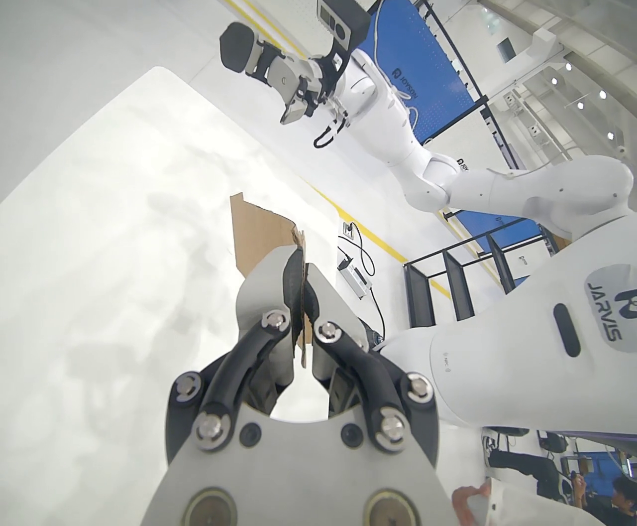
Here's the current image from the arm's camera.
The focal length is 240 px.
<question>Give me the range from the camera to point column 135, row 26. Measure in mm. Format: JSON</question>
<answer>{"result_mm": 1257}</answer>
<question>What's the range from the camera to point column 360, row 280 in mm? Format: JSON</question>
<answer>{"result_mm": 1645}</answer>
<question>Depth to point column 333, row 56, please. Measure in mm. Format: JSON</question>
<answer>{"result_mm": 346}</answer>
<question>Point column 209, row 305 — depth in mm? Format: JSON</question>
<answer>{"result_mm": 399}</answer>
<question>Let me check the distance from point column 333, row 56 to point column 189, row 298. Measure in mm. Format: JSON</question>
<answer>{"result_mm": 435}</answer>
